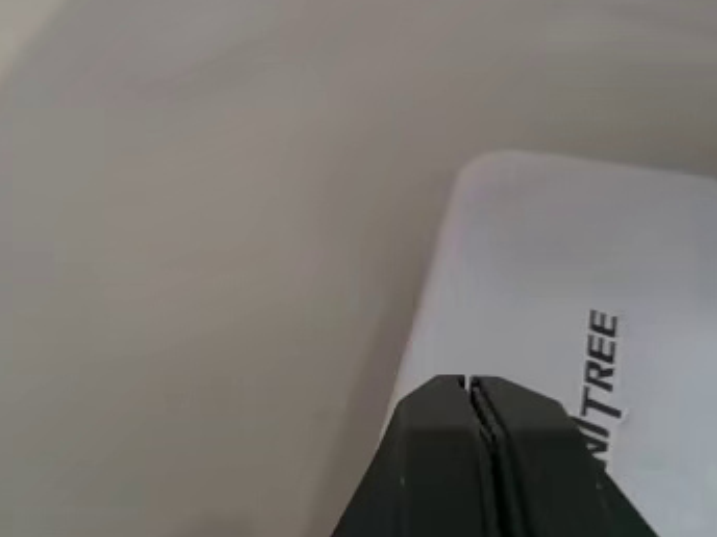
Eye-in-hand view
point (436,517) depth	0.065m.
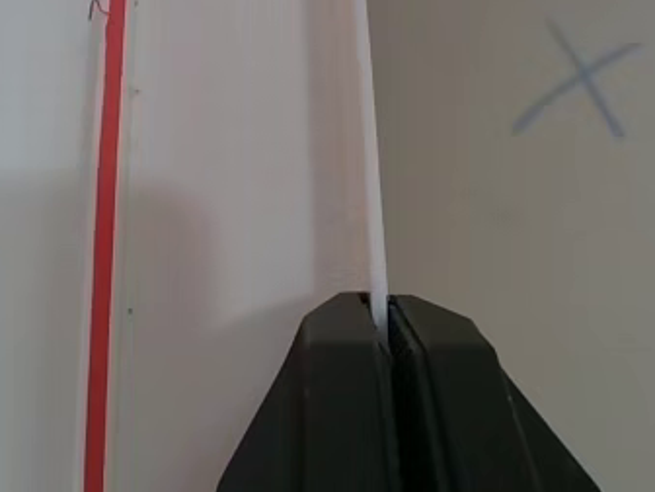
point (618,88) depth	0.143m.
